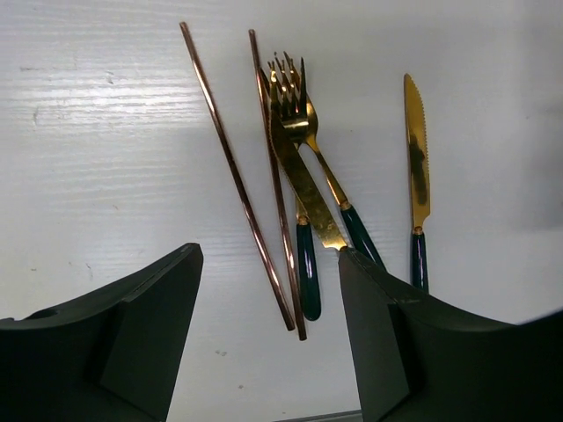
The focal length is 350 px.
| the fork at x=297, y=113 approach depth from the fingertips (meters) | 0.109 |
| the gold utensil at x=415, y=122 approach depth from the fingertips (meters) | 0.120 |
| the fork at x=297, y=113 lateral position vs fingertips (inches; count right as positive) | 0.6 |
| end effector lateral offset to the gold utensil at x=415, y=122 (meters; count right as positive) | 0.098 |
